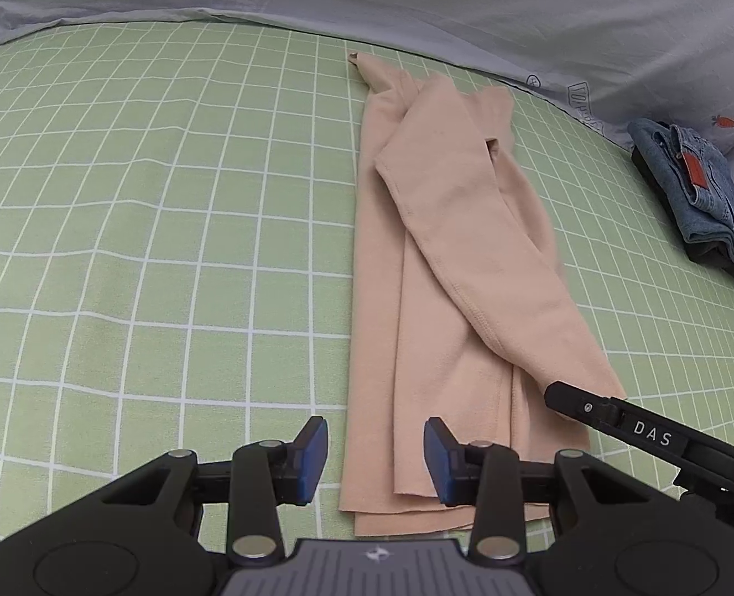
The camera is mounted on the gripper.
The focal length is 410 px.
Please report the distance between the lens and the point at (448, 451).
4.0 in
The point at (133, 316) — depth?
8.9 in
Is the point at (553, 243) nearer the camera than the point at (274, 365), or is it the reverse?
the point at (274, 365)
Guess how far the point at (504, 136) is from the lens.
16.8 in
